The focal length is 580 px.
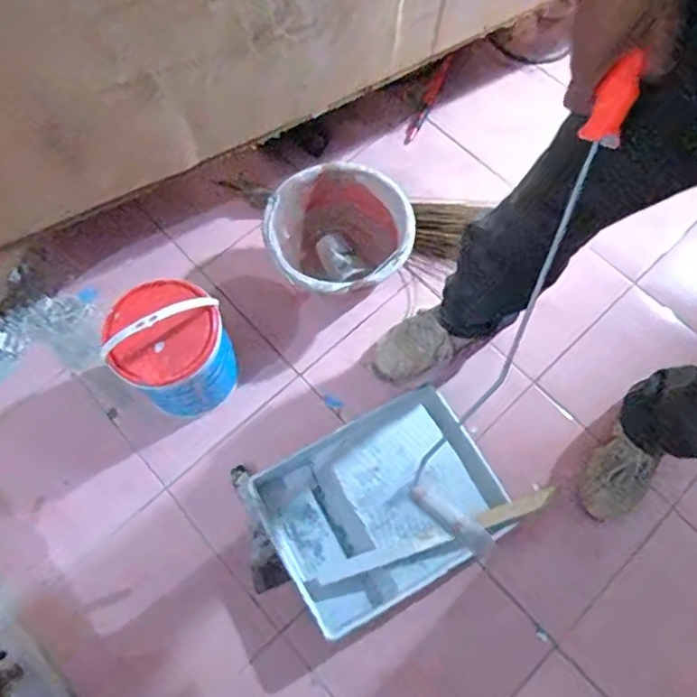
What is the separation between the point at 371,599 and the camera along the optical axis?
0.873 metres

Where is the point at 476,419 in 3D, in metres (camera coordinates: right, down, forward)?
(0.226, 0.126, 1.032)

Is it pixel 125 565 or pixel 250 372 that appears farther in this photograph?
pixel 250 372

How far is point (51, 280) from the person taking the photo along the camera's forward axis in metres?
1.133

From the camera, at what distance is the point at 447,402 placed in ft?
3.270

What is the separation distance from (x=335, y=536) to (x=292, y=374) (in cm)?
29.2

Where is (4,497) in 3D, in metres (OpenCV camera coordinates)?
(-0.576, 0.250, 0.973)

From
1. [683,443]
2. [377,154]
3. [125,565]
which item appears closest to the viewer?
[683,443]

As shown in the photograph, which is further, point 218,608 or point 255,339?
point 255,339

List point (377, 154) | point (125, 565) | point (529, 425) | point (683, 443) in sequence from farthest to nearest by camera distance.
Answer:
point (377, 154) > point (529, 425) > point (125, 565) > point (683, 443)

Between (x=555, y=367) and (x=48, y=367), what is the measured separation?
0.921 metres

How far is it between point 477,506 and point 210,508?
42.9 centimetres

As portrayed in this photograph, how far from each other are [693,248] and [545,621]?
73.7 cm

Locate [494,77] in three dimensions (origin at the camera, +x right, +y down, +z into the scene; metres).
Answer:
(0.324, -0.604, 1.295)

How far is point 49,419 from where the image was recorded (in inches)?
40.66

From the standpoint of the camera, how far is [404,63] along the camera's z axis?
3.377 ft

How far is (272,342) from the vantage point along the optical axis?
1.074 meters

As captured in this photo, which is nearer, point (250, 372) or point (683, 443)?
point (683, 443)

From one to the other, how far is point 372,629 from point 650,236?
88.9 cm

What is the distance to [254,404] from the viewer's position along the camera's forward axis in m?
1.027

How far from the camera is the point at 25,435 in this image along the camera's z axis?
1.020 metres

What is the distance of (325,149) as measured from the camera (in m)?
1.219

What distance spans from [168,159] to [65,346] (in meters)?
0.405
